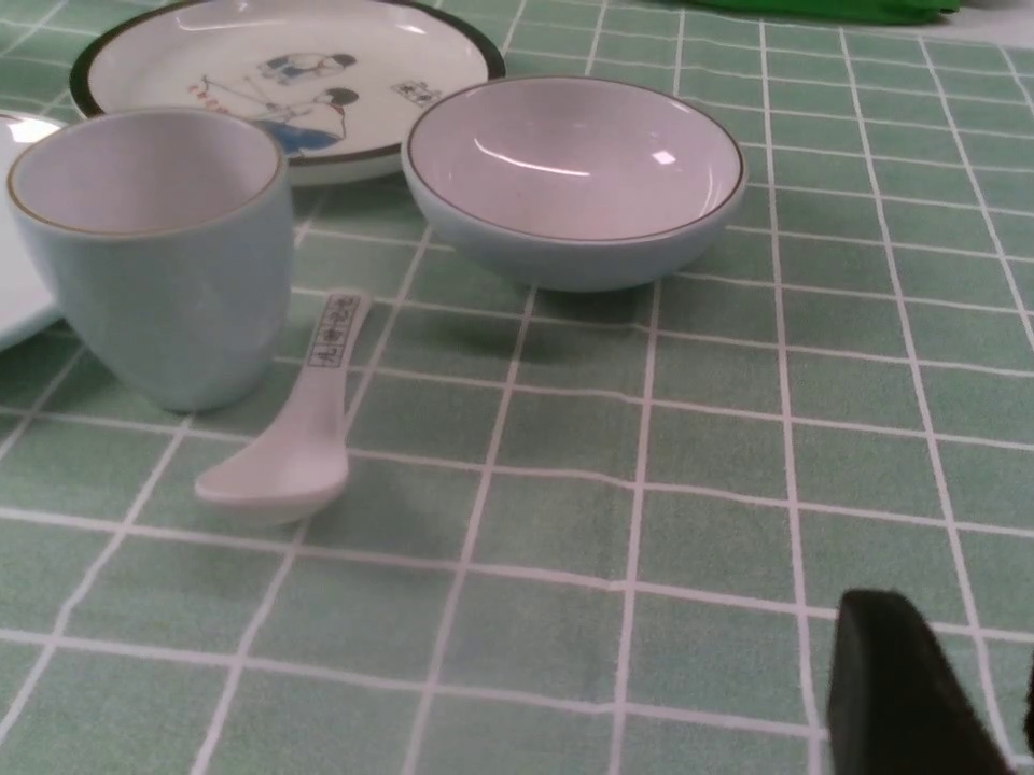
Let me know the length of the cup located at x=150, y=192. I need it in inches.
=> 3.7in
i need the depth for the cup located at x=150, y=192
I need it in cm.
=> 30.4cm
